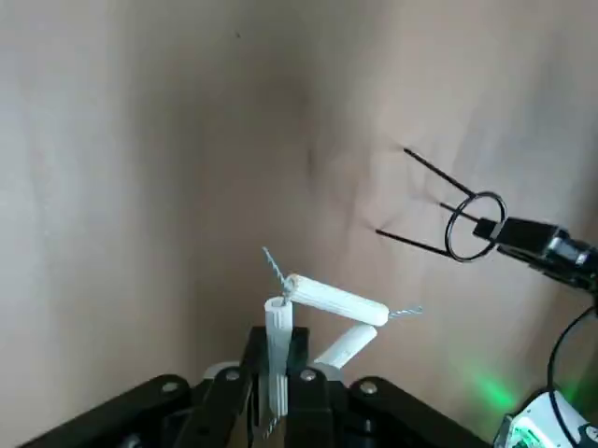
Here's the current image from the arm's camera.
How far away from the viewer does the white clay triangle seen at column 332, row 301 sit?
Somewhere near 14.6cm.
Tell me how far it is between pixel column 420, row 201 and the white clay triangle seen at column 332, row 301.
Close to 39.9cm.
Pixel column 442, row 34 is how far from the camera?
It's roughly 42.5cm from the lens.
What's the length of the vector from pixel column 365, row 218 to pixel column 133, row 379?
Best guess: 36.3cm.
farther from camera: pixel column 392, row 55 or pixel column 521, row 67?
I'd go with pixel column 521, row 67.
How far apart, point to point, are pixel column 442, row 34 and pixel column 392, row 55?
My estimate is 7.0cm.
